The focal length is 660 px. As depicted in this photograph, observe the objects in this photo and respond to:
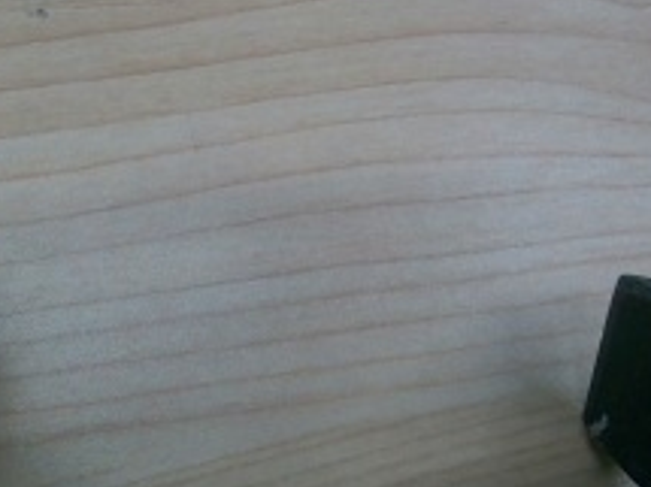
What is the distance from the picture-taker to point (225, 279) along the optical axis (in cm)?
10.3

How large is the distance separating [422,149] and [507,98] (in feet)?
0.069

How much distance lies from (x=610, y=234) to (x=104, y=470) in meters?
0.090

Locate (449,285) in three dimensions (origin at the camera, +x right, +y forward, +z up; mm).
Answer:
(19, 109, -7)

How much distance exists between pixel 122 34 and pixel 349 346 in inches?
2.85

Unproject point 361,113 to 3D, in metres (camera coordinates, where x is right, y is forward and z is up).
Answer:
(0.006, 0.122, 0.023)

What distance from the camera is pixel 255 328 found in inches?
3.93

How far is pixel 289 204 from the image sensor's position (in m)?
0.111

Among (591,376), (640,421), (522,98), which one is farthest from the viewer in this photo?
(522,98)

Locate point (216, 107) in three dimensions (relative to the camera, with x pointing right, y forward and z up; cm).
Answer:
(-2.0, 11.8, 2.4)

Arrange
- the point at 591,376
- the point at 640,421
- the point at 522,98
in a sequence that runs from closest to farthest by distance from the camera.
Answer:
the point at 640,421, the point at 591,376, the point at 522,98

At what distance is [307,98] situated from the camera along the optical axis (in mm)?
122

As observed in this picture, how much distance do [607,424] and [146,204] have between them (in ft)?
0.247

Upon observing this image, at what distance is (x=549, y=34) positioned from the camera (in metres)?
0.138

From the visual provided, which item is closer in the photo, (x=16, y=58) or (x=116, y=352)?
(x=116, y=352)

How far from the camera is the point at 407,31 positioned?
0.436 ft

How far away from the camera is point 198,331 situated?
9.8cm

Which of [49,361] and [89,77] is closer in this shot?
[49,361]

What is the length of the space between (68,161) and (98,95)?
0.049ft

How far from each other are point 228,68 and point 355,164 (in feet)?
0.099

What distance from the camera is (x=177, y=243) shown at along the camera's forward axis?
104mm

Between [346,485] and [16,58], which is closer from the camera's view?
[346,485]

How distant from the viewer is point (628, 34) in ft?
0.464
